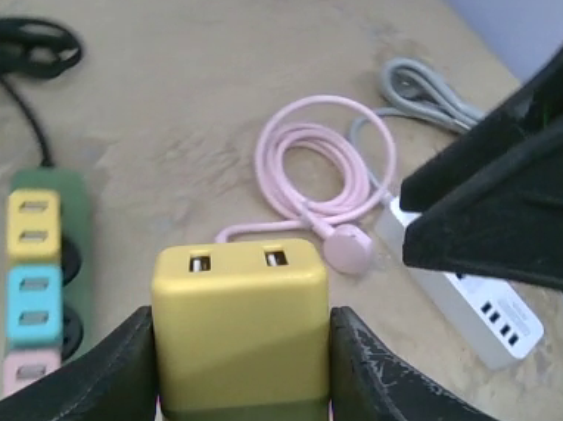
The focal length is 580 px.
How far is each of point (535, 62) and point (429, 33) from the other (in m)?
0.143

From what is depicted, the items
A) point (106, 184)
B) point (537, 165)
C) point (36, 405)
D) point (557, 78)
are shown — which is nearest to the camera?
point (36, 405)

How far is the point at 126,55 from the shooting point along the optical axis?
482 mm

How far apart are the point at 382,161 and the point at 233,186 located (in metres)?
0.154

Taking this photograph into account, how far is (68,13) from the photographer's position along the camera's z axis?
1.578ft

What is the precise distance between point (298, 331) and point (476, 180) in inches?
2.66

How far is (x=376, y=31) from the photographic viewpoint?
628 mm

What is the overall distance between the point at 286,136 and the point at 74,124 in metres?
0.169

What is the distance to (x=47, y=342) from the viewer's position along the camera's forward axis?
0.274m

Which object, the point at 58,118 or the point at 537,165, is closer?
the point at 537,165

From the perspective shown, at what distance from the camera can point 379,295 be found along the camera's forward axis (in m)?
0.453

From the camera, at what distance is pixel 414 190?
21.5 cm

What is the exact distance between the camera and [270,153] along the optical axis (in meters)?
0.463

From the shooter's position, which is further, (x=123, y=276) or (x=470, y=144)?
(x=123, y=276)

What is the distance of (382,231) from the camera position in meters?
0.479

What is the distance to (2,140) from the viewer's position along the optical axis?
40.0cm

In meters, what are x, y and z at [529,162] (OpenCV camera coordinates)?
(0.065, -0.012, 0.149)

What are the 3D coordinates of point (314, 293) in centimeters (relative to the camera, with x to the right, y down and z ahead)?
(0.7, 1.8, 12.5)

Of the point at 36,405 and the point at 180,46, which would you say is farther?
the point at 180,46

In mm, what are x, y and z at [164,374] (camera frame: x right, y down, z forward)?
(-26, 37, 127)

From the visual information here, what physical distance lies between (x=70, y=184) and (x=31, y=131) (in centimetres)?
7.2

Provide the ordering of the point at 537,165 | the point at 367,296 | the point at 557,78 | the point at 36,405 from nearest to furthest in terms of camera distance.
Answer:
the point at 36,405 < the point at 537,165 < the point at 557,78 < the point at 367,296

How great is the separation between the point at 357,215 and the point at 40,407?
394 millimetres
